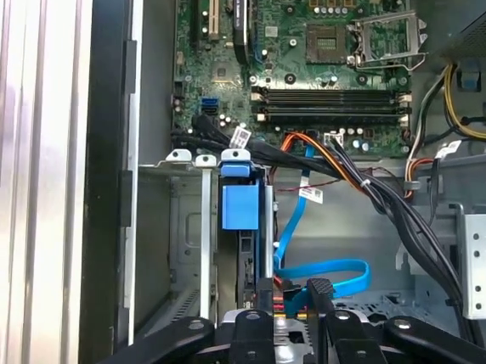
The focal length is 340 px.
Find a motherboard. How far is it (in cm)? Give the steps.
Location: (293, 43)
Edge pixels: (176, 48), (419, 58)
Size in the image = sqrt((419 - 176)^2 + (58 - 48)^2) = 243 px
True size ≈ 24.6 cm
Distance from the camera = focal length * true size / size in the image = 340 * 24.6 / 243 = 34.4 cm
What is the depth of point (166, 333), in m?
0.101
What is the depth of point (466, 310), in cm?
19.5
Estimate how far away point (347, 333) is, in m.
0.101
